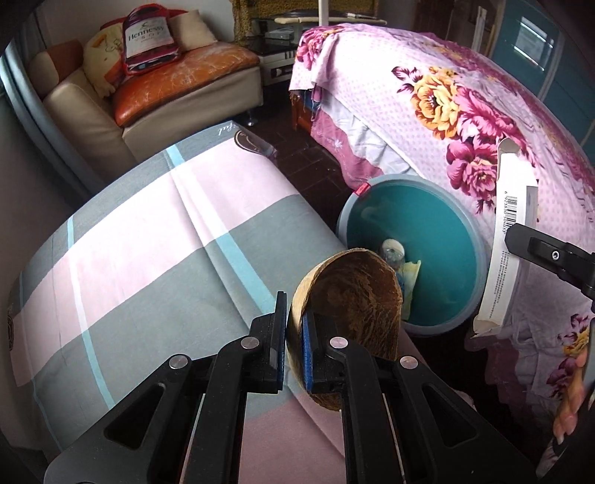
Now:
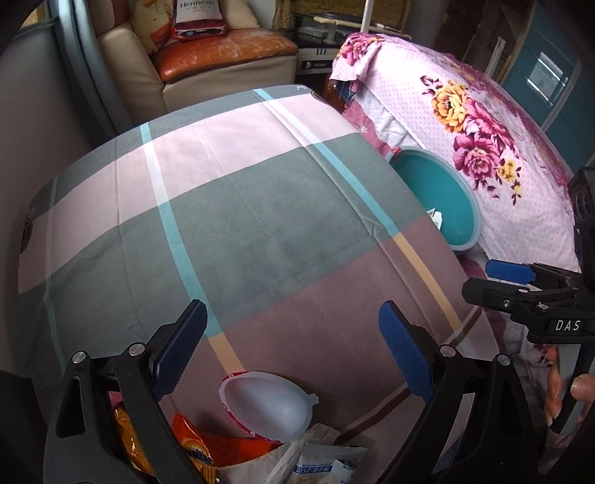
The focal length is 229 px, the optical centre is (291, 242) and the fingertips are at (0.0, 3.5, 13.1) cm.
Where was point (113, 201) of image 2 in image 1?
[56, 319]
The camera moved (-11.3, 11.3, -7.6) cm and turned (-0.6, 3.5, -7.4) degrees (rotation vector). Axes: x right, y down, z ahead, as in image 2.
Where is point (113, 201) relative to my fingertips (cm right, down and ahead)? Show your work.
Match in image 1: (56, 319)
Lens distortion: too large to triangulate
Depth by eye ≈ 22.4 cm
Right of the camera ≈ -22.6 cm
Down from the camera ≈ -5.2 cm
From the fingertips = (right, down, depth) − fingertips = (-22.6, -5.2, 22.4) − (0.0, 3.5, 13.1) = (-22.6, -8.7, 9.3) cm
Would the fingertips close on that exact spot? no
